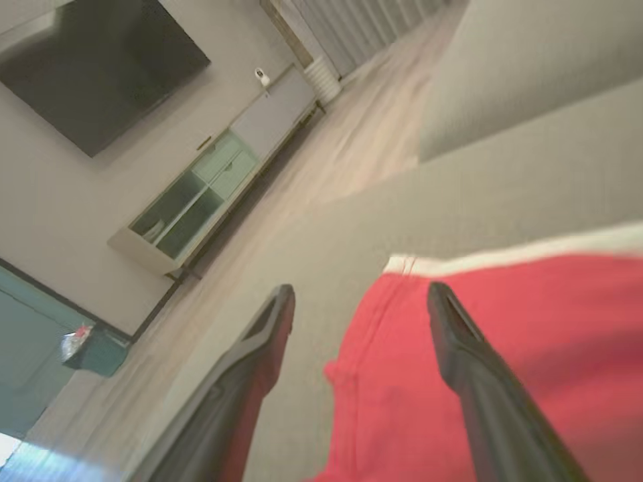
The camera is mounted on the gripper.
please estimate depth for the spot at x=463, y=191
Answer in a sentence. Measured from the camera, the spot at x=463, y=191 is 0.27 metres away.
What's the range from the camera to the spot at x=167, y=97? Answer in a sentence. The distance from the camera to the spot at x=167, y=97 is 2.43 metres.
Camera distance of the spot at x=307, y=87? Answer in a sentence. The image puts the spot at x=307, y=87 at a depth of 3.03 metres.
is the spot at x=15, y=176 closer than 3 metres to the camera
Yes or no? Yes
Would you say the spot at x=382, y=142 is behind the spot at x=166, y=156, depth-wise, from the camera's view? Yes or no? No
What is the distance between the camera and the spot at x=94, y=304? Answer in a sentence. From the look of it, the spot at x=94, y=304 is 2.00 metres from the camera.
